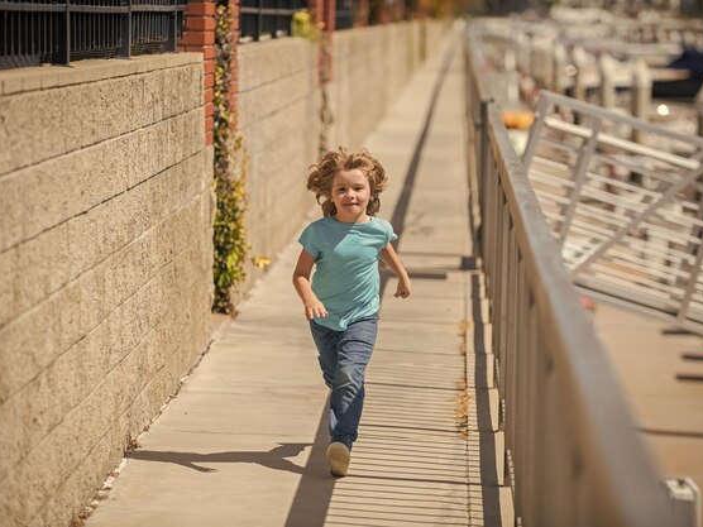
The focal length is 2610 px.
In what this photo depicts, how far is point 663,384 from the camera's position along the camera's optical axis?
26439 millimetres

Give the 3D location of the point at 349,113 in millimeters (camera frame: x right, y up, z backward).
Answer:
(-26, 2024, -35157)

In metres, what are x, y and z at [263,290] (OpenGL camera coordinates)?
(-0.62, -0.19, -18.51)

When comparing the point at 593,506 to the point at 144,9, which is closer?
the point at 593,506

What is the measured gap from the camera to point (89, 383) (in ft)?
31.5

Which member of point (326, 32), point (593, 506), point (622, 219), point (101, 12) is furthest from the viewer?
point (326, 32)

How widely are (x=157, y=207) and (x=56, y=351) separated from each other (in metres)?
3.05

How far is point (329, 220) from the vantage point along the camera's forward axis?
1046cm

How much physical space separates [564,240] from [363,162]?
951 centimetres

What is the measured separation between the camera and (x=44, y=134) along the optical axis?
8.40 meters

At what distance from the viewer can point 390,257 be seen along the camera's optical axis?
1078cm

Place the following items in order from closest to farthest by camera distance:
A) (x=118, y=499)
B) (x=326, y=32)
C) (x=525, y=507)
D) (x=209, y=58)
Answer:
1. (x=525, y=507)
2. (x=118, y=499)
3. (x=209, y=58)
4. (x=326, y=32)

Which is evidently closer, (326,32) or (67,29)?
(67,29)

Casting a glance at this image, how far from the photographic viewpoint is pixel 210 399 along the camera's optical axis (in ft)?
41.9

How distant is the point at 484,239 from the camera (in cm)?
1998

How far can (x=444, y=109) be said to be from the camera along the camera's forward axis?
5716 centimetres

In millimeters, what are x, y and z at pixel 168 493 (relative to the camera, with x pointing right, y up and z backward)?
(-706, -889, -10104)

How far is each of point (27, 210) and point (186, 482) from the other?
8.34ft

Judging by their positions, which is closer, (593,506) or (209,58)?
(593,506)

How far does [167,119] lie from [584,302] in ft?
58.4

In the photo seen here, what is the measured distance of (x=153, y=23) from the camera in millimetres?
13835

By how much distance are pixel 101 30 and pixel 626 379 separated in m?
15.5

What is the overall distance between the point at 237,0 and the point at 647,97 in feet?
103
